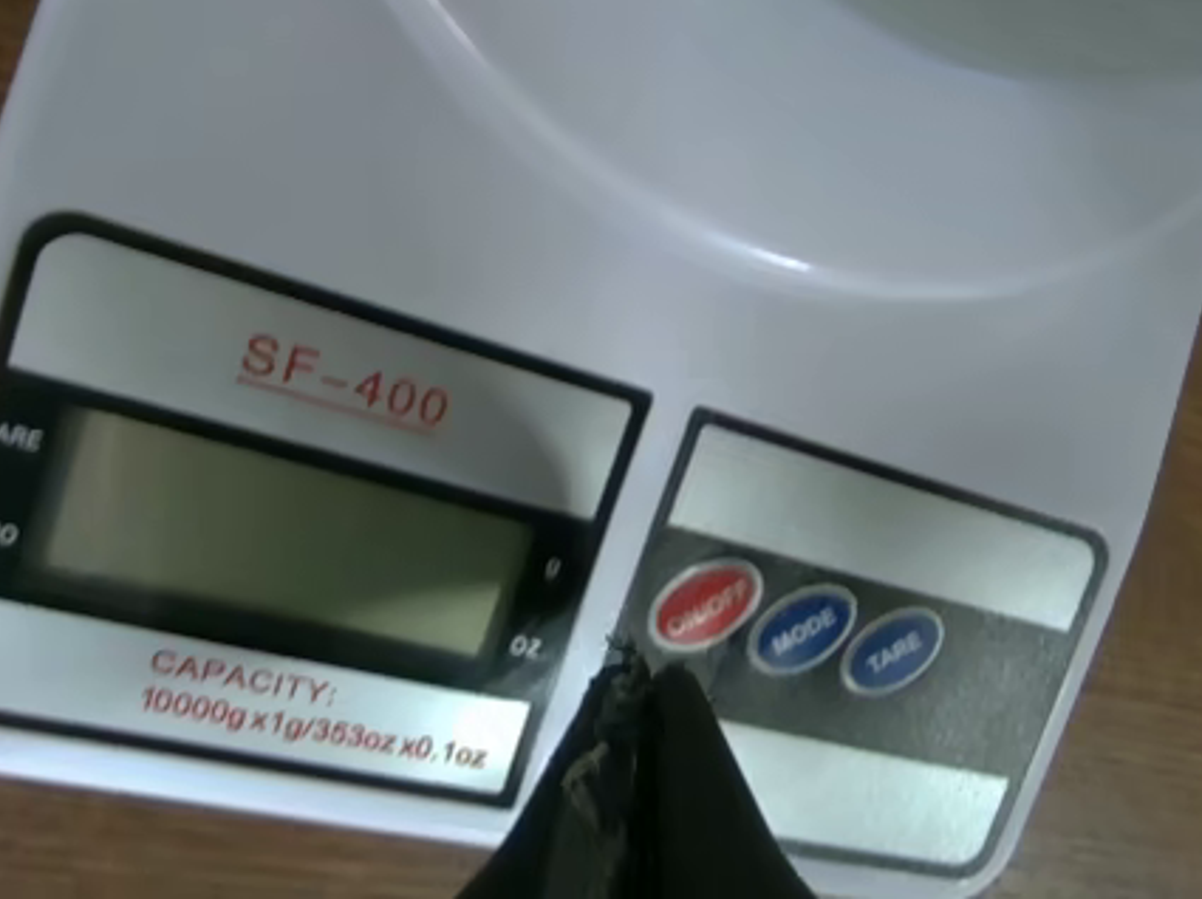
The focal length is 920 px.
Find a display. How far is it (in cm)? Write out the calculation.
Pixel: (188, 515)
Edge pixels: (57, 486), (507, 598)
Size in the image = sqrt((507 - 57)**2 + (598 - 486)**2) = 464 px
True size ~ 5.1 cm
Depth = focal length * true size / size in the image = 920 * 5.1 / 464 = 10.1 cm
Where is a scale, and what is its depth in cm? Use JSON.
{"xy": [496, 346], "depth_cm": 10.9}
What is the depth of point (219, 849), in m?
0.12
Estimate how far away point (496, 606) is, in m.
0.11
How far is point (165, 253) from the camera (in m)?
0.10
